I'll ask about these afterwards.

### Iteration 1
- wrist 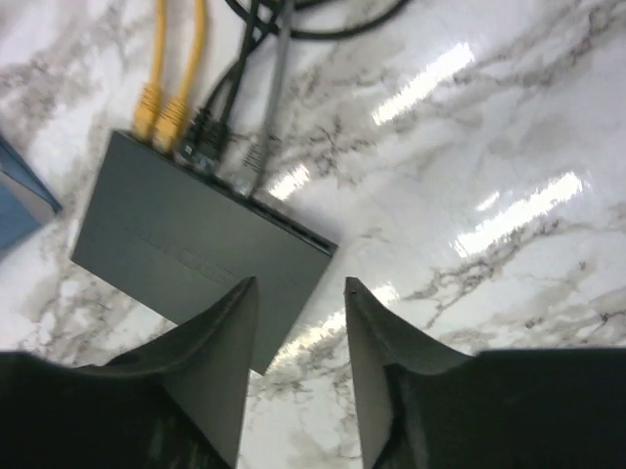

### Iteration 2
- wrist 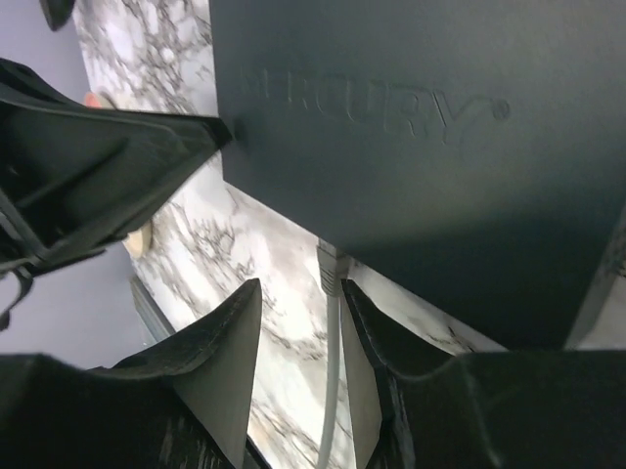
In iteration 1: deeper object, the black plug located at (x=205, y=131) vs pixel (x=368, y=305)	The black plug located at (x=205, y=131)
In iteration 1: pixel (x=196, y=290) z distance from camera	25.3 cm
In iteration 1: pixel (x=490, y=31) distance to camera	20.5 cm
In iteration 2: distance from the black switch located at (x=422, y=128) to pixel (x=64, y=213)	15.0 cm
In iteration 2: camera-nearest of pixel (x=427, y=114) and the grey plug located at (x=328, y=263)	Pixel (x=427, y=114)
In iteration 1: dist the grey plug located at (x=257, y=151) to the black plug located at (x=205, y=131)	3.2 cm
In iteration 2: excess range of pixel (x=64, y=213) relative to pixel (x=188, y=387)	9.7 cm
